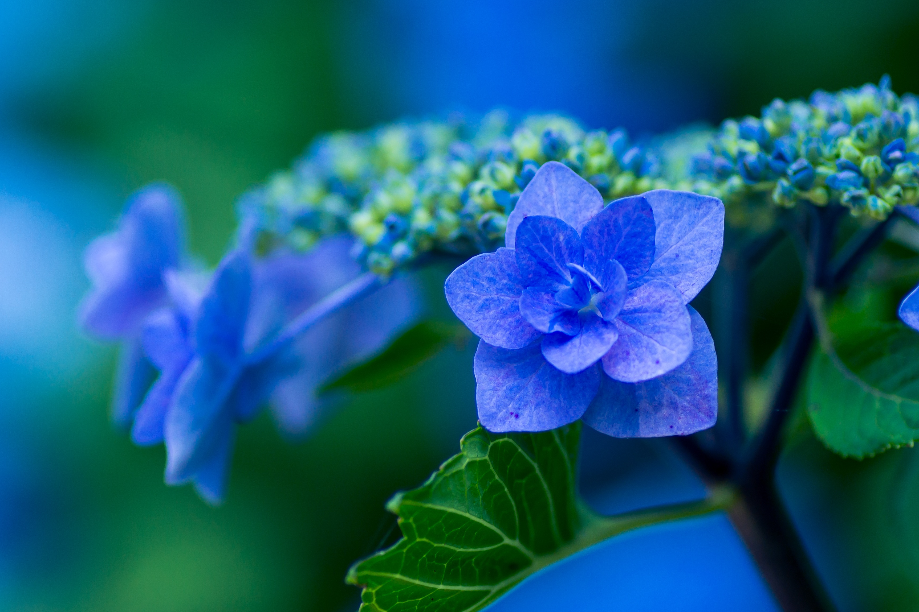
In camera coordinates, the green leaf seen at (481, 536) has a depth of 174 mm.
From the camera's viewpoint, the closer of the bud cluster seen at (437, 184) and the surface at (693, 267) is the surface at (693, 267).
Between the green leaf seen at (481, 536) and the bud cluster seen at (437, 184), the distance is 54 mm.
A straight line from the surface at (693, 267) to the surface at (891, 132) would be 40 mm long.
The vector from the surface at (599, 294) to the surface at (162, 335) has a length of 72 mm.
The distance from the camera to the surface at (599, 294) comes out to 167 mm.
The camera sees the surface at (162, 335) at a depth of 197 mm.
